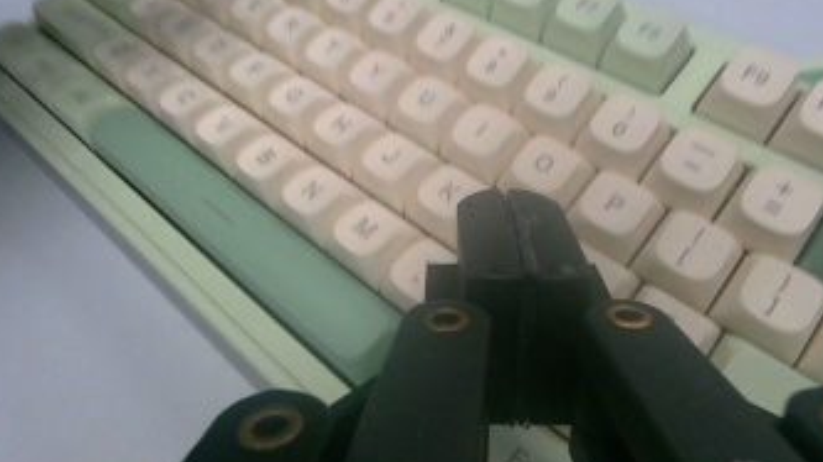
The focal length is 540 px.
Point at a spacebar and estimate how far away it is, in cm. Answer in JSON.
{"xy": [302, 285], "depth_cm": 12.3}
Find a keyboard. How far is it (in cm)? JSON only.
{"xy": [273, 100], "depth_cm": 14.9}
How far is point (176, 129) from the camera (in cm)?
15.4
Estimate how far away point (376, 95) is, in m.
0.146
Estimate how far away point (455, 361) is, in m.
0.064
